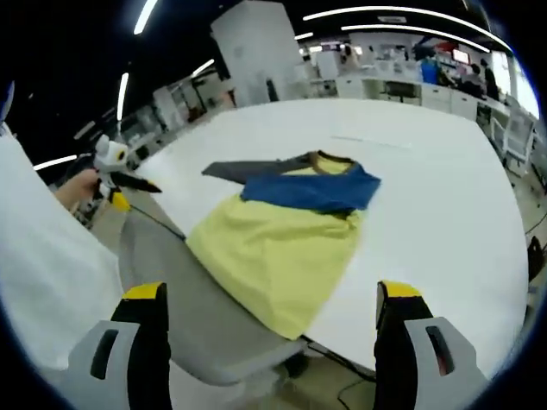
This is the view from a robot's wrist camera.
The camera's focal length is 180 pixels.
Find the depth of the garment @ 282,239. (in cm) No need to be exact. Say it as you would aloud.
thirty-five centimetres
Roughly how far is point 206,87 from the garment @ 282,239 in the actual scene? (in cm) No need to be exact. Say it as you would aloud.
five hundred eighty-two centimetres
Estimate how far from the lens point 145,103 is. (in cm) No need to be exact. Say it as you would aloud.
three hundred eighty-seven centimetres
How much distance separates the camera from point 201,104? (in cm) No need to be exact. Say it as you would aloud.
four hundred seventy-two centimetres
